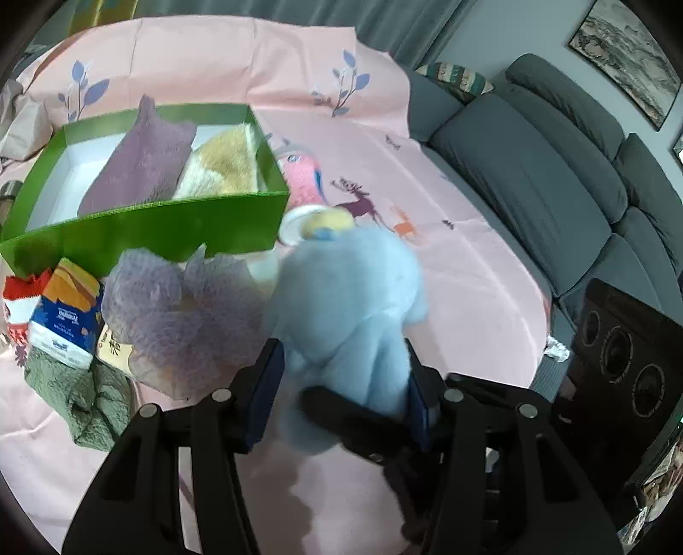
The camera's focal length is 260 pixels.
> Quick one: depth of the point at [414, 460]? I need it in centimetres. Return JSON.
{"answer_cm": 6.9}
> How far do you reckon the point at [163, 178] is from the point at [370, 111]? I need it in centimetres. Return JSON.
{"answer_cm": 58.5}
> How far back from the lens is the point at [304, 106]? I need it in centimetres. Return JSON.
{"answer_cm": 49.0}
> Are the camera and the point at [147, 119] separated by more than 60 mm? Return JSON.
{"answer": true}
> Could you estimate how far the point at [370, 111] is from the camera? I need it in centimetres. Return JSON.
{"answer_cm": 57.8}
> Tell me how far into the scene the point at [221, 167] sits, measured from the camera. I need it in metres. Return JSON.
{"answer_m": 0.221}
